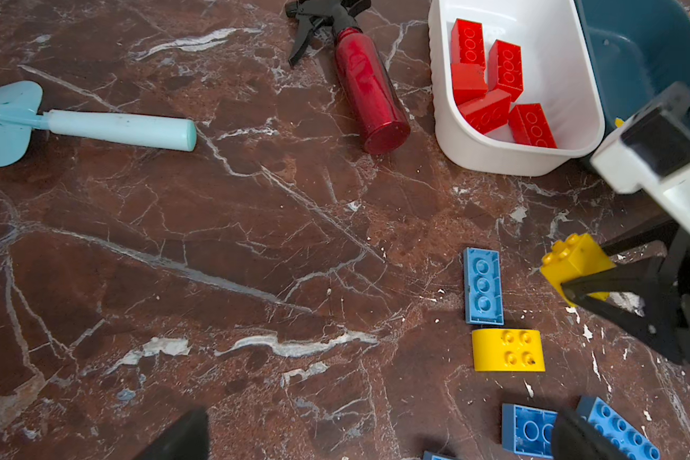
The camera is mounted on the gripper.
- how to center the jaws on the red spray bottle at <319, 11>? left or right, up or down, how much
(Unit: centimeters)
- 5.8 cm left and 11.0 cm up
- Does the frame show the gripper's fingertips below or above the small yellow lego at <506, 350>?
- below
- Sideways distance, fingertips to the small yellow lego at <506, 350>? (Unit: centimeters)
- 11.0 cm right
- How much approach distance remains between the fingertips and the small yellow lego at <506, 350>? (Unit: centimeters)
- 16.2 cm
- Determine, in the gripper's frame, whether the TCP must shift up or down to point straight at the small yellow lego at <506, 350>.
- down
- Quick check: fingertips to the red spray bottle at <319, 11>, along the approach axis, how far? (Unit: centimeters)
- 37.3 cm
